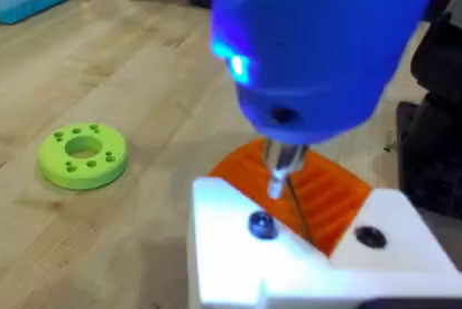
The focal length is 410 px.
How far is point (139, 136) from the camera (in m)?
0.469
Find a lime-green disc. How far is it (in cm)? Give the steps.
Pixel: (83, 150)
Edges: (38, 156), (126, 156)
Apparent size = 126 - 38 = 88 px
Physical size ≈ 8.6 cm
Distance from the camera = focal length · physical size / apparent size = 410 · 8.6 / 88 = 40.1 cm
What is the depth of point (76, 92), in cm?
53.9
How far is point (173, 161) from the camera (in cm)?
43.6
